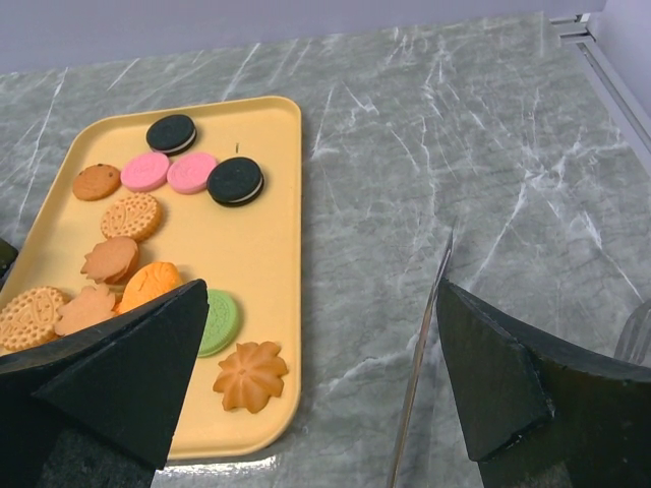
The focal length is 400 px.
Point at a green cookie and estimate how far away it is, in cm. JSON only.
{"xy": [222, 322], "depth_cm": 25.7}
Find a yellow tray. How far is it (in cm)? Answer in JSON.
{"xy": [242, 249], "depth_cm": 29.8}
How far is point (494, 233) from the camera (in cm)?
28.6
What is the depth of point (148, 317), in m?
0.106
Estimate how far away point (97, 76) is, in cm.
46.8
